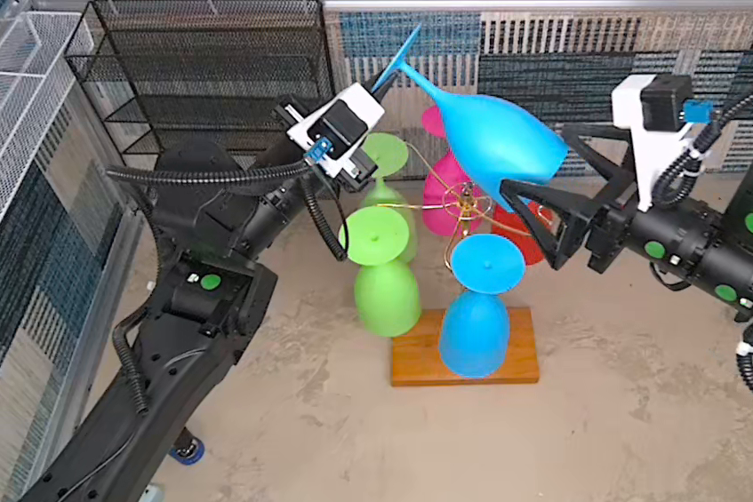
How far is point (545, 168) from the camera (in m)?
0.579
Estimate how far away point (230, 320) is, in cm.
51.9
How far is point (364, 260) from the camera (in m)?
0.701
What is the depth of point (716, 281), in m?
0.486
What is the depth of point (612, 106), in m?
0.471
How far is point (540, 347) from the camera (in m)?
1.013
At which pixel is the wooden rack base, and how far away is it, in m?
(412, 365), 0.969 m
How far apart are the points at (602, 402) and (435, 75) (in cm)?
57.2
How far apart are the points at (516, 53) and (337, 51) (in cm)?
28.2
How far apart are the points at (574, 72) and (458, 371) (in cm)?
57.3
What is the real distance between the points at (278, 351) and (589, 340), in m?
0.471
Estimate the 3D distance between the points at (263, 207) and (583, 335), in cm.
62.8
